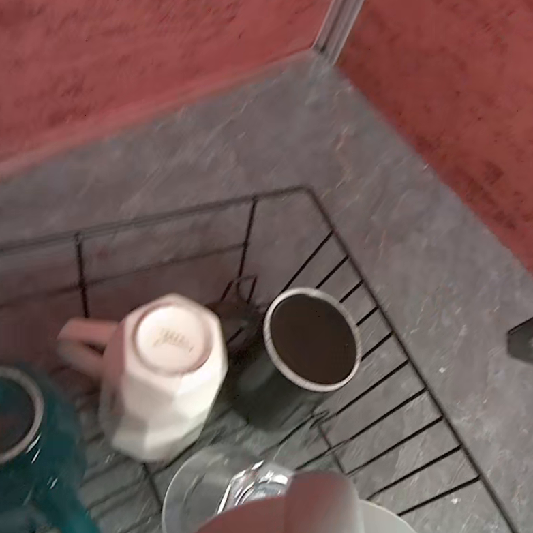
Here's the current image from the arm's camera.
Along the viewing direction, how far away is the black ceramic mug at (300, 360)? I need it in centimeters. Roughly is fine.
33
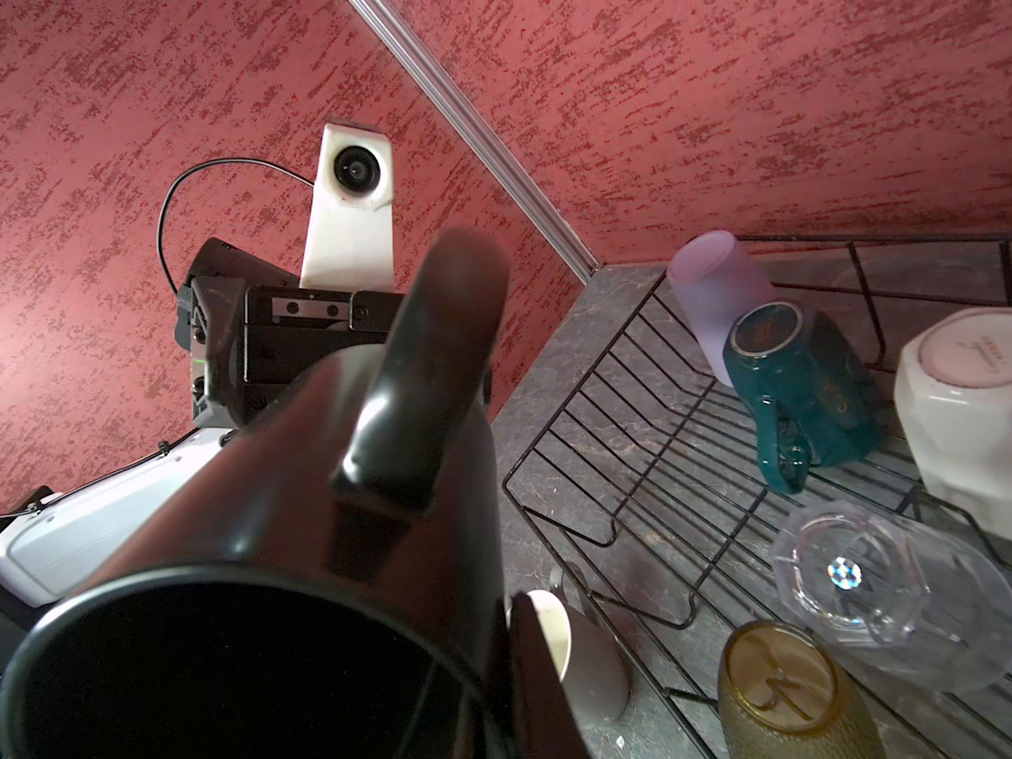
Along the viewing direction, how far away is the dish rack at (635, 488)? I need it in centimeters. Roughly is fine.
47
